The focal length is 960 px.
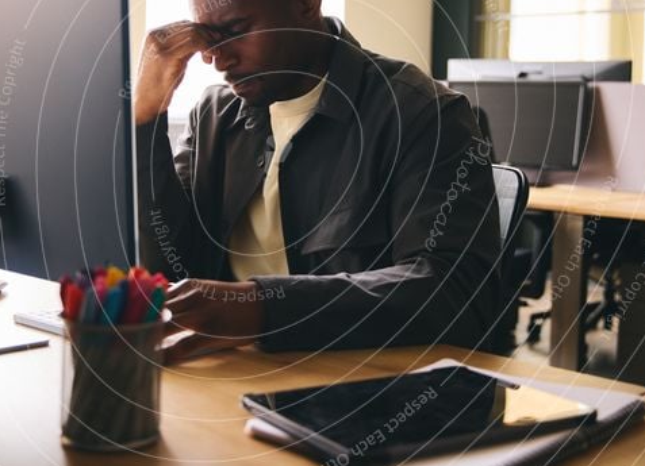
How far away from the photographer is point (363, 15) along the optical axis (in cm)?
618

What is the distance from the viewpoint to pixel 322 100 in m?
1.52

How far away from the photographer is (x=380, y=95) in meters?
1.50

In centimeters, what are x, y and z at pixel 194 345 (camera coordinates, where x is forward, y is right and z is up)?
(110, -15, -13)

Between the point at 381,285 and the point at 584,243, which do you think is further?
the point at 584,243

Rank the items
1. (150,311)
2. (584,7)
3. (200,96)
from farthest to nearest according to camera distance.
1. (584,7)
2. (200,96)
3. (150,311)

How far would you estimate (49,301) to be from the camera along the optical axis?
1.35 m

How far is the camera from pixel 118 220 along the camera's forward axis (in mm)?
890

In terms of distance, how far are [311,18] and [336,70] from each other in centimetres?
9

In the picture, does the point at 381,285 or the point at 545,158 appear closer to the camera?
the point at 381,285

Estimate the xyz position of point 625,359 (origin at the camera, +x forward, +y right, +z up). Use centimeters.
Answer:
(321, 98, -41)

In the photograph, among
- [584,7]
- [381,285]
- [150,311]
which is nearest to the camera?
[150,311]

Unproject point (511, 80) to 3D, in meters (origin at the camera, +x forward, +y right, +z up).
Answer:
(3.67, 0.72, 0.58)

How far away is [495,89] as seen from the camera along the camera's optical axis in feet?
12.3

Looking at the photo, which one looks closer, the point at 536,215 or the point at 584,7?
the point at 536,215

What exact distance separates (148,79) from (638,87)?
106 inches

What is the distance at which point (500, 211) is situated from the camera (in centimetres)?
170

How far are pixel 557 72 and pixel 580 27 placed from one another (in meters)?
2.51

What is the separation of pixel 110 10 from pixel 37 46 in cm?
14

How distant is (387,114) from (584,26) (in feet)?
16.2

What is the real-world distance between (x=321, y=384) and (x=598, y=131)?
284cm

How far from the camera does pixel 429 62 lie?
21.6 ft

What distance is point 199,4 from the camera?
1.42m
